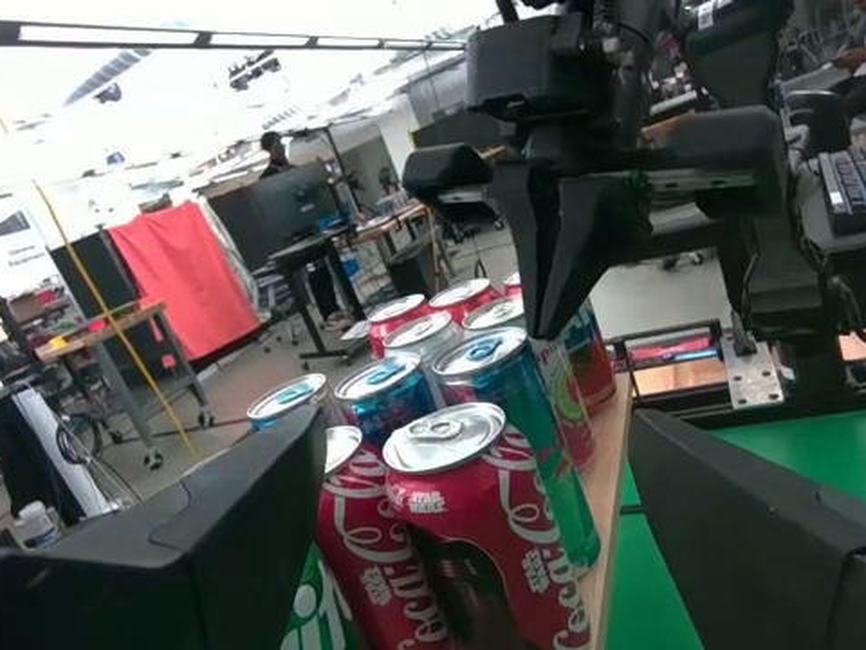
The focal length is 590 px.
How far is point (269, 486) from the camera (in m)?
0.077
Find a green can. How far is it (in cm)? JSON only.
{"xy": [314, 616], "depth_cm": 21.4}
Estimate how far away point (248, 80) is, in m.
5.066
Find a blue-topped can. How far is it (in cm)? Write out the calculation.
Pixel: (381, 394)
Edges: (348, 423), (422, 372)
Size in the image = sqrt((422 - 348)**2 + (423 - 372)**2) = 90 px
Actual size ~ 4.8 cm
Depth = focal length * actual size / size in the image = 590 * 4.8 / 90 = 31.5 cm
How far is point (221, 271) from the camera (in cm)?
514.3
